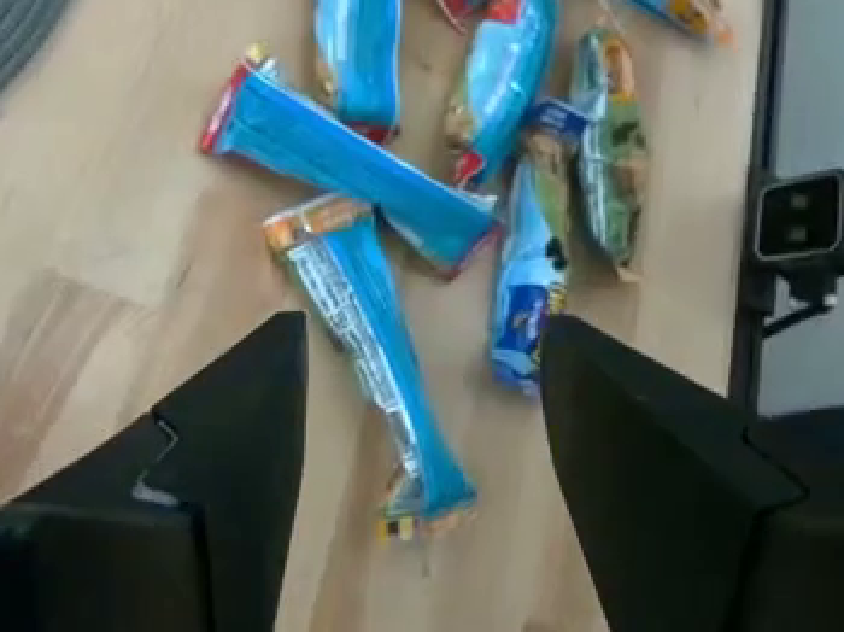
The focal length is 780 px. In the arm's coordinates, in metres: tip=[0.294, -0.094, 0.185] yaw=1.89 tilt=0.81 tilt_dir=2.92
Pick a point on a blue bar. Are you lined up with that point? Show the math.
Blue bar: at (372, 336)
Spot straight below the gripper: (133, 416)
Offset right in the image ~ 0.076 m
Offset up in the image ~ 0.029 m
Image right, in the arm's axes = (cos(yaw), sin(yaw)) = (cos(1.89), sin(1.89)) = (-0.314, 0.949)
Image up, in the arm's axes = (-sin(yaw), cos(yaw)) = (-0.949, -0.314)
Move = offset right * image right + offset up * image up = 0.076 * (-0.314, 0.949) + 0.029 * (-0.949, -0.314) = (-0.051, 0.063) m
New position = tip + move = (0.294, -0.094) + (-0.051, 0.063) = (0.243, -0.031) m
Distance to move = sqrt((-0.051)**2 + 0.063**2) = 0.081 m
Lined up (within 0.02 m)? 0.081 >= 0.02, so no
